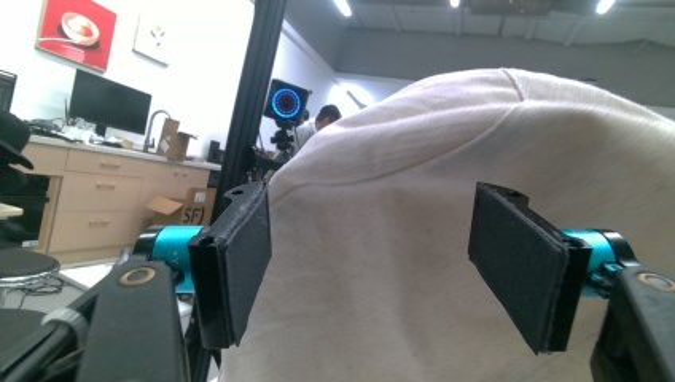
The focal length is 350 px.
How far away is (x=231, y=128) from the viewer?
4.141 ft

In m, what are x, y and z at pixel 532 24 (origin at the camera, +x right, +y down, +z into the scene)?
(2.788, -2.376, 4.904)

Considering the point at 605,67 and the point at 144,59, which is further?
the point at 605,67

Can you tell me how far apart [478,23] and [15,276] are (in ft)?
19.05

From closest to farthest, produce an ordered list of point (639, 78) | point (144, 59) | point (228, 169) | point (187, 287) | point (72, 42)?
point (187, 287) → point (228, 169) → point (72, 42) → point (144, 59) → point (639, 78)

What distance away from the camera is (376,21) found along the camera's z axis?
5586 millimetres

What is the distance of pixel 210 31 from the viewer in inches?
146.88

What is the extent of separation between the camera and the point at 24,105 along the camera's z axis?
2.38 m

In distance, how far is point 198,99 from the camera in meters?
3.70

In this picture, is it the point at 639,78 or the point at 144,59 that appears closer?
the point at 144,59

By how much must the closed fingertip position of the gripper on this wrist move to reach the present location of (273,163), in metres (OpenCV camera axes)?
(-0.240, -0.105, 1.120)

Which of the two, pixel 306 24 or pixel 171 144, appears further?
pixel 306 24

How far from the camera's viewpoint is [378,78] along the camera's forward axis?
589.1cm

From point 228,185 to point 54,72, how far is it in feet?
7.42

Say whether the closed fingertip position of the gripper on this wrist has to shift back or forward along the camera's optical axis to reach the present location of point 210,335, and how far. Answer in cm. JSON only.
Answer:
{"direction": "back", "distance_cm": 3.9}

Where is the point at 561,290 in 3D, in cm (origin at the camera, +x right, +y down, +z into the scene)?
(4.5, 2.0, 7.0)

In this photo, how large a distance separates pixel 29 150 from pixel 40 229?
0.50 m

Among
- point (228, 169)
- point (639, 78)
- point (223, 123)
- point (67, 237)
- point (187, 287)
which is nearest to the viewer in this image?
point (187, 287)

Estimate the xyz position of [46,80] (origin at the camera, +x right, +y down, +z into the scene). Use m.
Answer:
(-2.109, -0.800, 2.486)

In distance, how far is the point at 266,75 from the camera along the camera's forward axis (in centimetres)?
127.0

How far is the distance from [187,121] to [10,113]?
252.4 centimetres

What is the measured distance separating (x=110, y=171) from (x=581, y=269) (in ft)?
9.69

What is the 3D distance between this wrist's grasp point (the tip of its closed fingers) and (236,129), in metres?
1.23

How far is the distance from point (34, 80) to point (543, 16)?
18.717 feet

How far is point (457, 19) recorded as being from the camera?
514.7 centimetres

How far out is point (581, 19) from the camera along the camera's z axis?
4620 millimetres

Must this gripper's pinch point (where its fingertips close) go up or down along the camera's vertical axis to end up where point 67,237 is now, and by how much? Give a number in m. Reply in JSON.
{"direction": "down", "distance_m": 0.310}
